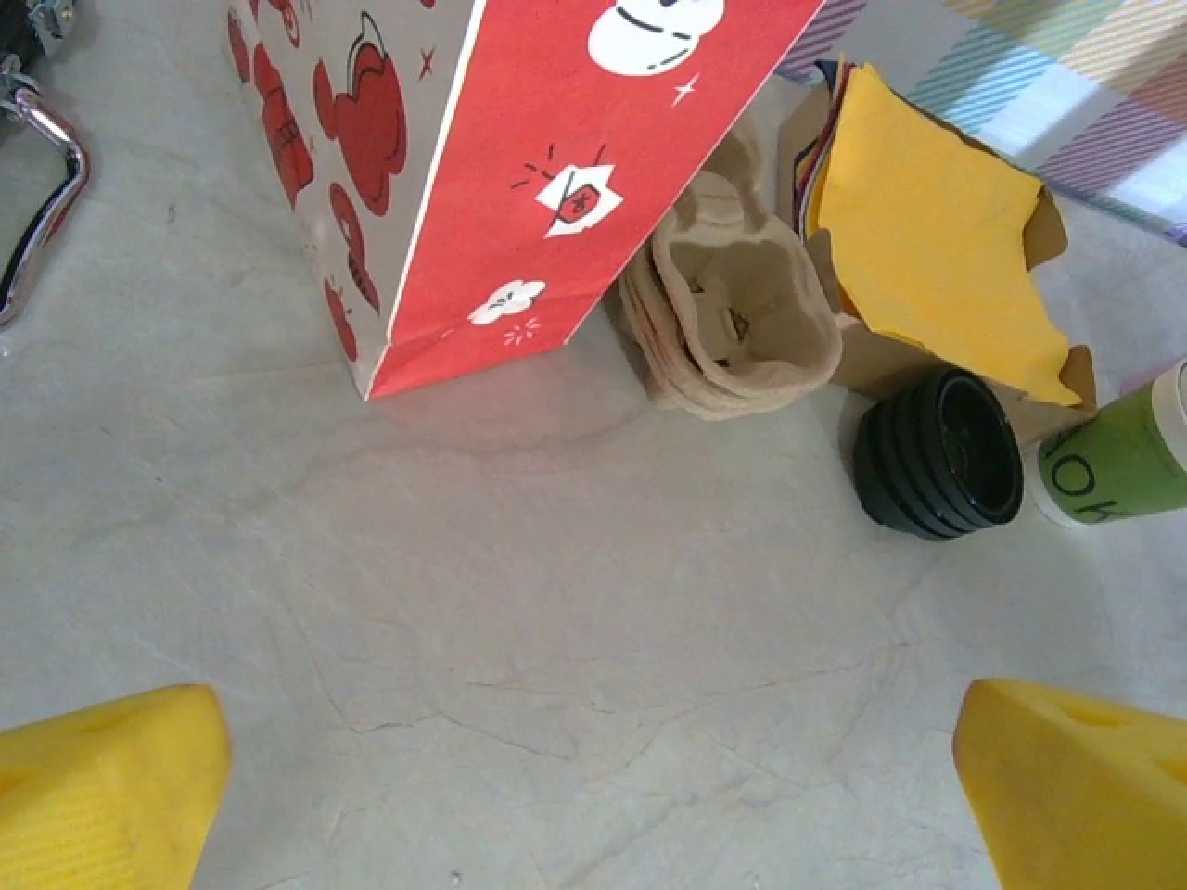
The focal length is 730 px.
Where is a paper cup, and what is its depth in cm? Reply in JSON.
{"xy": [1115, 468], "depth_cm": 44.3}
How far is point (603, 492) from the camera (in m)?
0.365
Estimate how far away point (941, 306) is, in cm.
46.8
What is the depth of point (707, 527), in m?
0.383
